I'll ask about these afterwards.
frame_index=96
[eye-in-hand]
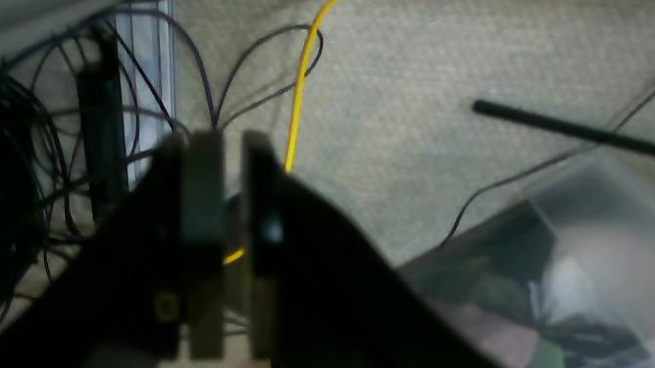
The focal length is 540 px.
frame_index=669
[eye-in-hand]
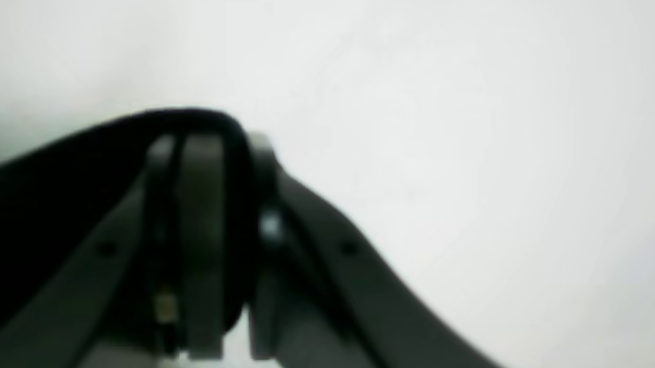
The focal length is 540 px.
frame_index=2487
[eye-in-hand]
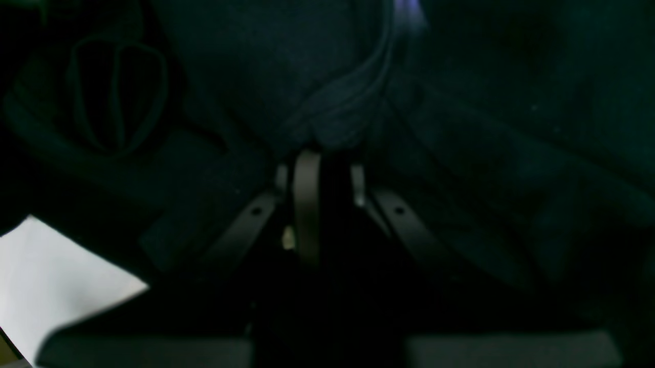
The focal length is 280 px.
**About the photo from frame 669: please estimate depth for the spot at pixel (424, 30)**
463 millimetres

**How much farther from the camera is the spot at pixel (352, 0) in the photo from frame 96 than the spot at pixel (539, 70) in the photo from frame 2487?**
523 millimetres

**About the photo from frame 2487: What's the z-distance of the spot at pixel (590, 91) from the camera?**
93 millimetres

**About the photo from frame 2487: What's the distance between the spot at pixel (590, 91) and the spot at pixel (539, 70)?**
18 millimetres

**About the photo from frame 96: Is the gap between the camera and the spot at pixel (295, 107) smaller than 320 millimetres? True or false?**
false

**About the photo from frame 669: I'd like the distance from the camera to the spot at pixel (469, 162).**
516 millimetres

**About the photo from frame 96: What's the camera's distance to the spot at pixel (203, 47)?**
612 millimetres

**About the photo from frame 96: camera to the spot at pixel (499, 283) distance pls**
707 millimetres

